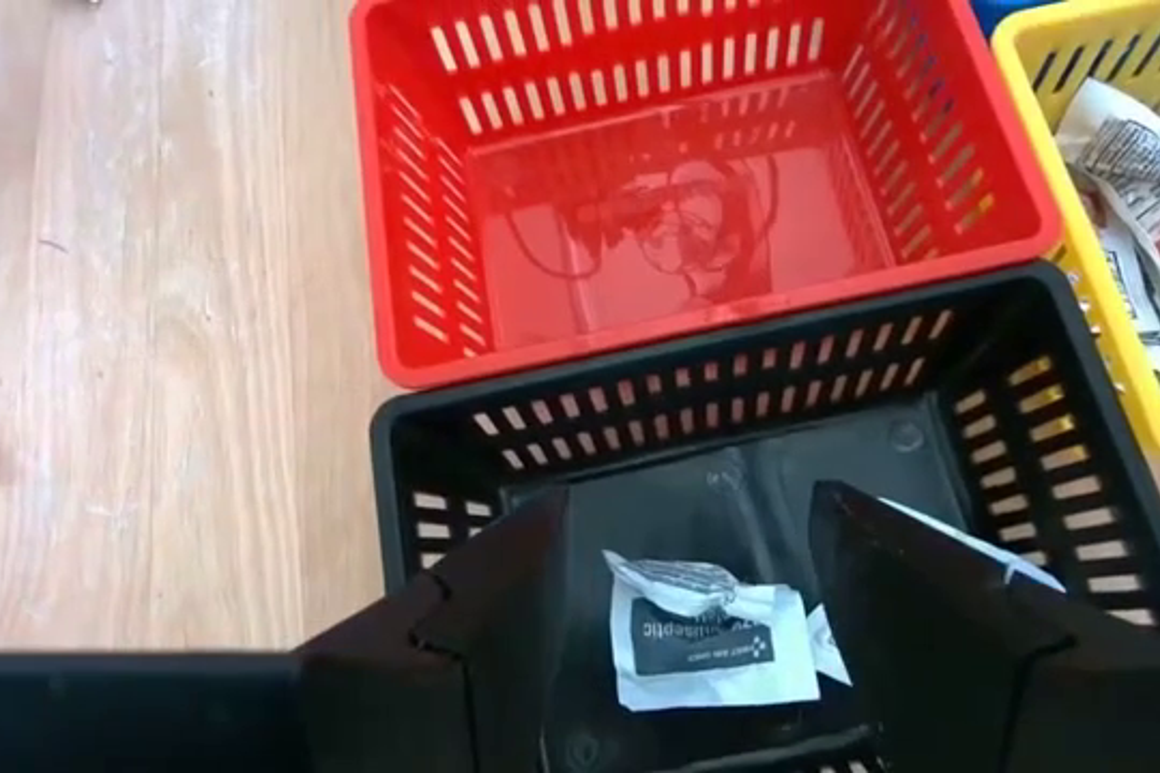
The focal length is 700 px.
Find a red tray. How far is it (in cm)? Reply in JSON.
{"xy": [415, 194], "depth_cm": 18.5}
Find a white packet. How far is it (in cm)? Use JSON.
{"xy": [709, 632], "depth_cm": 17.1}
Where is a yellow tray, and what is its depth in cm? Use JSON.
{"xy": [1135, 368], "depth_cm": 13.9}
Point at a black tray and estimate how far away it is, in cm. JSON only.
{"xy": [469, 464], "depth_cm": 17.8}
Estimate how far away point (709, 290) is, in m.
0.211
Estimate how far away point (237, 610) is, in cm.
19.7
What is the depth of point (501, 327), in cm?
21.4
